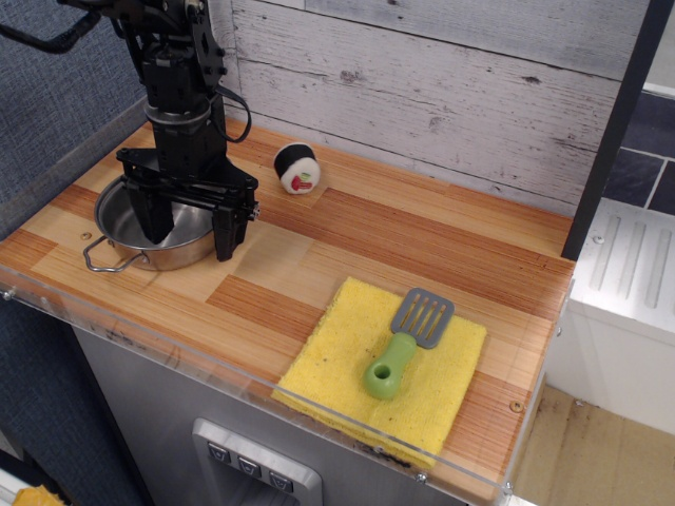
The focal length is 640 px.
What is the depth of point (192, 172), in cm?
41.2
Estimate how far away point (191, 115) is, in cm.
38.8
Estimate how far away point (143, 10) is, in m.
0.31
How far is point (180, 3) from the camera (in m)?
0.34
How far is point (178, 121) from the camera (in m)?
0.38
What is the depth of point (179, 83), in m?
0.38
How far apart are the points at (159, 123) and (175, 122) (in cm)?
1.0
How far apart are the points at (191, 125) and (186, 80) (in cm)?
2.8
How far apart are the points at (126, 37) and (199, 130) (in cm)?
6.9
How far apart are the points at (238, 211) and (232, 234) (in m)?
0.02
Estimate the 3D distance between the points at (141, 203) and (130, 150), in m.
0.04
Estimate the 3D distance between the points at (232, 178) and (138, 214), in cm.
8.0
